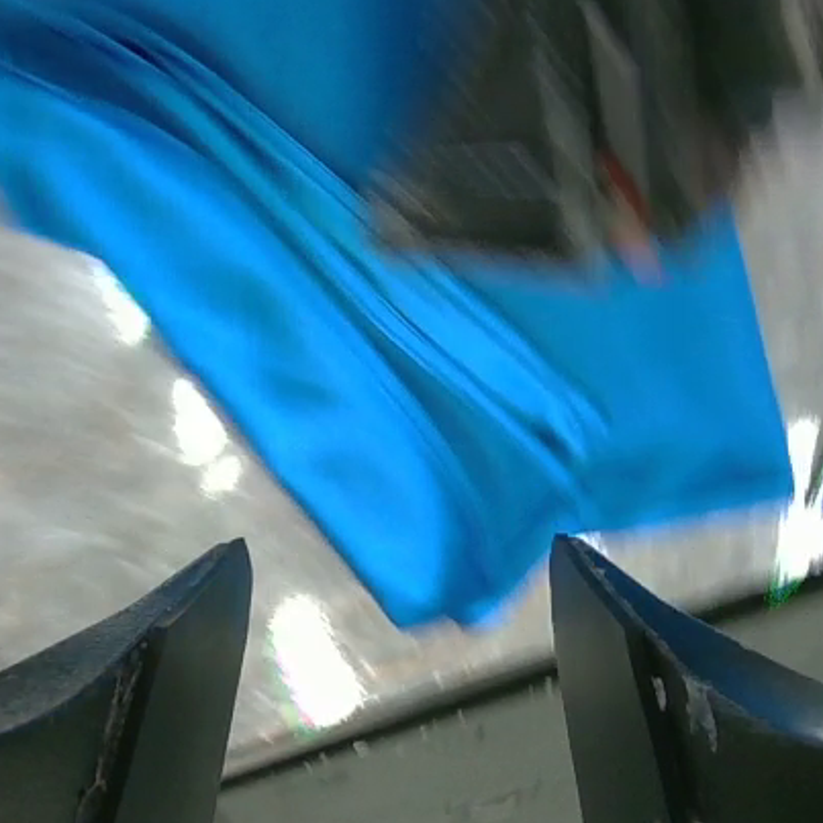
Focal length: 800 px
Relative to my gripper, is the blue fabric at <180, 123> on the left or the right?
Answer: left
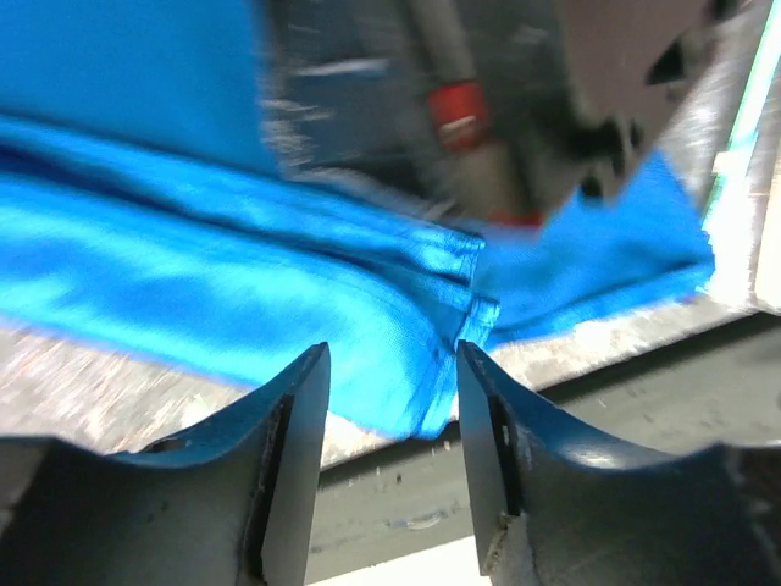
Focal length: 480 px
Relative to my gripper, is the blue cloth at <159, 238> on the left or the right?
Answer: left
